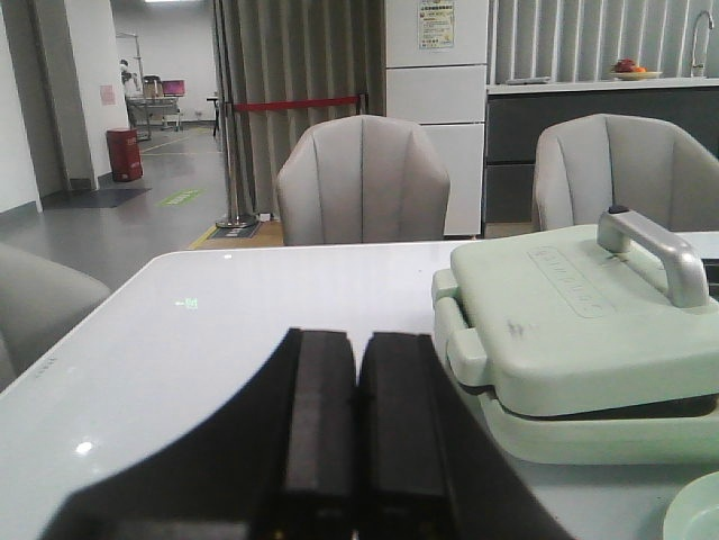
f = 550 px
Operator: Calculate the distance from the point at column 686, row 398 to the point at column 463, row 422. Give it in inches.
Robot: It comes to 13.1in.
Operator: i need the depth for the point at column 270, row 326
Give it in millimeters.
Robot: Roughly 650mm.
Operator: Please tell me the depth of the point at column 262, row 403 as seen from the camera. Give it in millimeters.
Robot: Close to 87mm.
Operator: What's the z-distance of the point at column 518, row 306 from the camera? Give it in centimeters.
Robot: The camera is 42.1cm from the point at column 518, row 306.
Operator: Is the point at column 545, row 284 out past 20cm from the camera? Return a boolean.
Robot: True
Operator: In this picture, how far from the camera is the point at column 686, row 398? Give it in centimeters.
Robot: I'd say 35.0cm.
